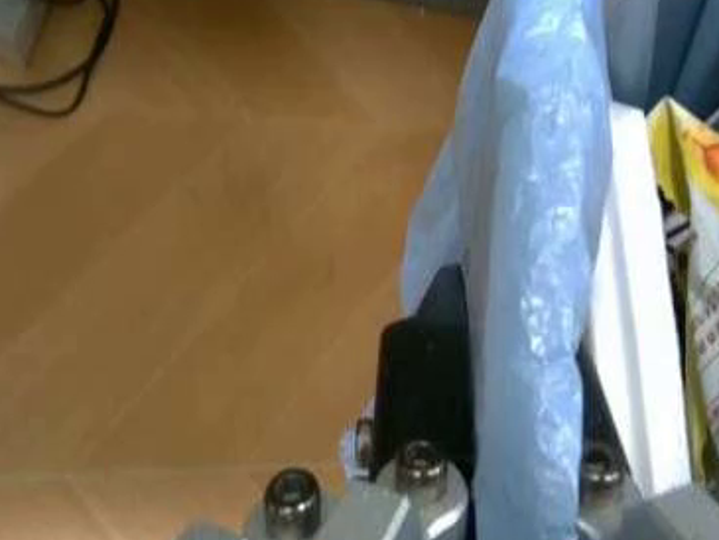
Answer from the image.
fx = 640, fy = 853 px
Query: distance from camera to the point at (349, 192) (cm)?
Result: About 93.6 centimeters.
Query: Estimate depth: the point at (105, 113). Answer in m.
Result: About 0.922 meters.
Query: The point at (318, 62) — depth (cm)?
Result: About 100.3 centimeters.
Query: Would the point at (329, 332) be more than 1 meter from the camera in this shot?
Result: No.
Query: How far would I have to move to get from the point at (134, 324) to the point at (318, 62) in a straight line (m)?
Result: About 0.402 meters.
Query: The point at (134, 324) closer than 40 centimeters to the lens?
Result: No.
